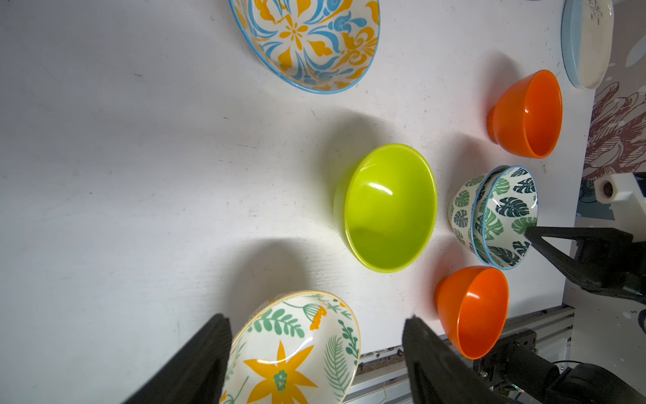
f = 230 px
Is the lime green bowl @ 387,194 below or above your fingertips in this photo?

Above.

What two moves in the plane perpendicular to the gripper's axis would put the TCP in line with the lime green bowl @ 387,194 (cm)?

Right 7.5 cm, down 2.2 cm.

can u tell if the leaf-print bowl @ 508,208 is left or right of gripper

Right.

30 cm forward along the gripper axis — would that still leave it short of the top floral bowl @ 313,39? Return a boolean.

False

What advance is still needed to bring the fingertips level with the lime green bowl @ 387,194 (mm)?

163 mm.

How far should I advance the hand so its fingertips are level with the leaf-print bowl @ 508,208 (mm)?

208 mm.

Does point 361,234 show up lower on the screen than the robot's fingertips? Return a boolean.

False.

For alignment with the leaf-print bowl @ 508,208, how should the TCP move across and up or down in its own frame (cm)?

Right 26.0 cm, down 6.4 cm.

